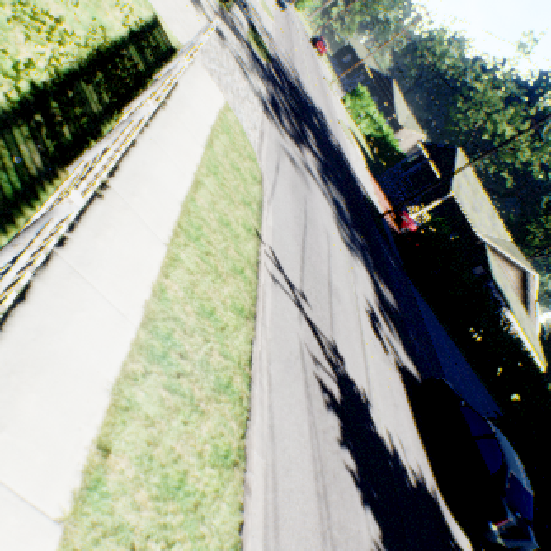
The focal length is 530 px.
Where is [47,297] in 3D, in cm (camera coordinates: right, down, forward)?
(-204, 20, 456)

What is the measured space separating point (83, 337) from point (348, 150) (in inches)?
1358

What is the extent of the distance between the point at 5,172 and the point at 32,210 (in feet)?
1.47

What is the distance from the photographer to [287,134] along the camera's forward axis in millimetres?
19839

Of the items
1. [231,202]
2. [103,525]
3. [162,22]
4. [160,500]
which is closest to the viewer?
[103,525]

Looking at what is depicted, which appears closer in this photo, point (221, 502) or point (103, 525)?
point (103, 525)

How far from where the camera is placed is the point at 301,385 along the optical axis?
8.77 m

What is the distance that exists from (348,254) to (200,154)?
8.96 m

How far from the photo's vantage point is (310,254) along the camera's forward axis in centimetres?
1369

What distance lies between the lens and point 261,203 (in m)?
11.8

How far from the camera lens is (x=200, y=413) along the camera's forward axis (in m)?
5.69

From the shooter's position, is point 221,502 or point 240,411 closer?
point 221,502

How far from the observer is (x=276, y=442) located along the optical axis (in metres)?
7.06

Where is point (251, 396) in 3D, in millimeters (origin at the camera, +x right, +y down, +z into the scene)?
(-328, 1578, 6869)

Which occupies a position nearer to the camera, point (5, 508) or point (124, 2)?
point (5, 508)

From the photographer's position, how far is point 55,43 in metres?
7.38

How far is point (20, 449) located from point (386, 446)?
8.70 metres

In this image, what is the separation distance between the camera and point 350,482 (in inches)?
333

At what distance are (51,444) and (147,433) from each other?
1096 millimetres

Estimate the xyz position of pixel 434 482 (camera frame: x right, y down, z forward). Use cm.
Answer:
(370, 486, 1267)

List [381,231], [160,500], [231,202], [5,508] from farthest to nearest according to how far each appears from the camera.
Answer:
[381,231] → [231,202] → [160,500] → [5,508]

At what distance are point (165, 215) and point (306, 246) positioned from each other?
6.69 m

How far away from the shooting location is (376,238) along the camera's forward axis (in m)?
26.1
